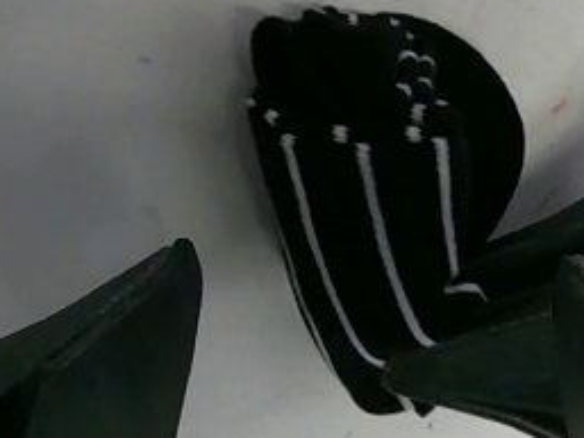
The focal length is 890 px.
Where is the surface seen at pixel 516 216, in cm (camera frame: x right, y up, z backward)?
(5.8, 0.1, -22.4)

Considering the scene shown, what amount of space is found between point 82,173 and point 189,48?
0.03m

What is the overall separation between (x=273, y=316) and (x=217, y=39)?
0.07m

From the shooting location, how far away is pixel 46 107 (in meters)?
0.15

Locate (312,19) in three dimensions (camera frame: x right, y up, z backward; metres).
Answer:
(0.004, 0.036, -0.159)

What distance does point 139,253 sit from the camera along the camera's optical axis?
0.553 feet

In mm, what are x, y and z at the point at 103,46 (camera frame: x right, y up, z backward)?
(-30, 28, -146)

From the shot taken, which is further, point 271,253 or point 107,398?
point 271,253

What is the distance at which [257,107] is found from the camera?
0.527 feet

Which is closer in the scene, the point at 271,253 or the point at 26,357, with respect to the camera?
the point at 26,357

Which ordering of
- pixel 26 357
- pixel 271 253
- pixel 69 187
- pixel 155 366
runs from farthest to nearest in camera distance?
pixel 271 253
pixel 69 187
pixel 155 366
pixel 26 357

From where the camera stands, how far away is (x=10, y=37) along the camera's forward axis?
138 millimetres

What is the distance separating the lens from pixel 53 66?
14.3 centimetres

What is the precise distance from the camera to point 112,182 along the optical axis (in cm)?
15.8

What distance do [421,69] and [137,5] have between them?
52 mm

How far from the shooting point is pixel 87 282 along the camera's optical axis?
0.17m

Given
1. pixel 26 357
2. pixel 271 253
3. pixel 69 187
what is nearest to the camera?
pixel 26 357

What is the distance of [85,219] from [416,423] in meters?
0.12

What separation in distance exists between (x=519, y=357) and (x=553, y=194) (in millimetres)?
65

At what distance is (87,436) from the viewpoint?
104mm

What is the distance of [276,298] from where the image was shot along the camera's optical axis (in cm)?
19.2

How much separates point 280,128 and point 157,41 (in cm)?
2.6

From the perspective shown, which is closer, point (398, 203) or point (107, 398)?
point (107, 398)
